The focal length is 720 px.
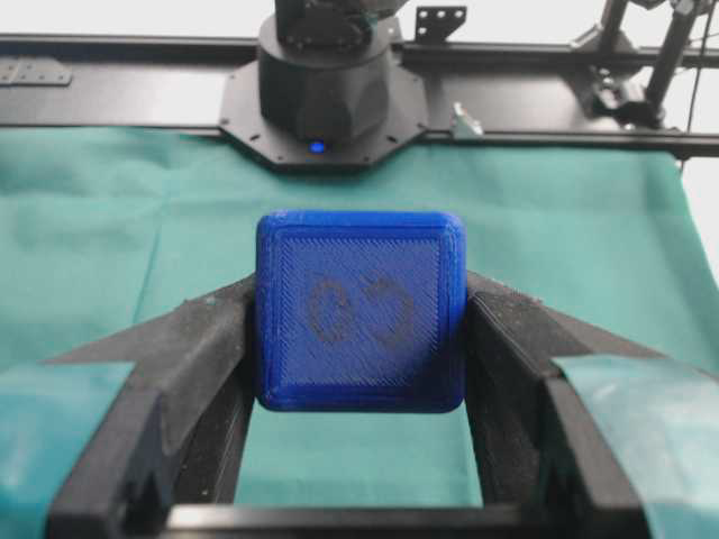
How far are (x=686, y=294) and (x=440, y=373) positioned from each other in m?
0.50

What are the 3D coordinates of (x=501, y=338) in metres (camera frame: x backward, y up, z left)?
(-0.119, -0.012, -0.026)

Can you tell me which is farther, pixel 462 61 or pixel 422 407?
pixel 462 61

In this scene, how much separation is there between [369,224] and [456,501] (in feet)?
1.13

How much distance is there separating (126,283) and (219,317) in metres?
0.45

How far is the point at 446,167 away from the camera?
66.6 cm

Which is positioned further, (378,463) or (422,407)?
(378,463)

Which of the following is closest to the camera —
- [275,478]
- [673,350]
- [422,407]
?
[422,407]

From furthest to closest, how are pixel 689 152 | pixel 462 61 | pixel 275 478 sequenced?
pixel 462 61 → pixel 689 152 → pixel 275 478

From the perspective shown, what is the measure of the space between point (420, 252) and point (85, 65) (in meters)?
0.72

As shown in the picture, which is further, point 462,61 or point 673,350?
point 462,61

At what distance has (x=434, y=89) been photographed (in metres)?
0.76

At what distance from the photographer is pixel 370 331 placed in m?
0.14

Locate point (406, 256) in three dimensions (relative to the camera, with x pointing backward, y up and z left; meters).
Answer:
(-0.143, 0.002, -0.012)

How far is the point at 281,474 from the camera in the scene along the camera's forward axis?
454 millimetres

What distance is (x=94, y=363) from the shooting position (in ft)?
0.33

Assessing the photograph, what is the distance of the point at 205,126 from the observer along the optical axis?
2.229 ft

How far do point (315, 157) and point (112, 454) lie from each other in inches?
22.20

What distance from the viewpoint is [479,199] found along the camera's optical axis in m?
0.64

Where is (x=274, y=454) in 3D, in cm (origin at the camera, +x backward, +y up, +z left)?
(-46.3, -12.3, 4.7)

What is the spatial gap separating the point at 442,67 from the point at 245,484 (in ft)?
1.71

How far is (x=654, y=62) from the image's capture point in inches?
31.76

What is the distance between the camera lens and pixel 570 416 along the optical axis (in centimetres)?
9.1
